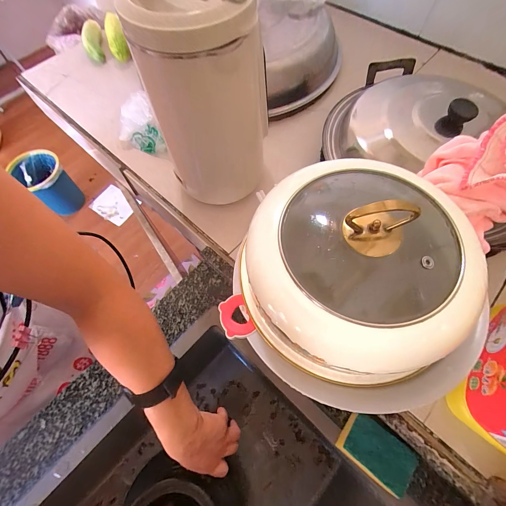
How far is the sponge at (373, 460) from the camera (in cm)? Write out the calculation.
Endpoints: (344, 425), (411, 480)
Physical size ~ 11.8 cm
Apparent size = sqrt((411 - 344)**2 + (480 - 425)**2) = 87 px
Focal length ~ 260 px
Distance from the camera = focal length * physical size / apparent size = 260 * 11.8 / 87 = 35.3 cm
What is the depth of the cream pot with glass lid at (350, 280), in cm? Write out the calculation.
Endpoints: (245, 268), (487, 268)
Physical size ~ 22.4 cm
Apparent size = 487 - 245 = 242 px
Distance from the camera = focal length * physical size / apparent size = 260 * 22.4 / 242 = 24.1 cm
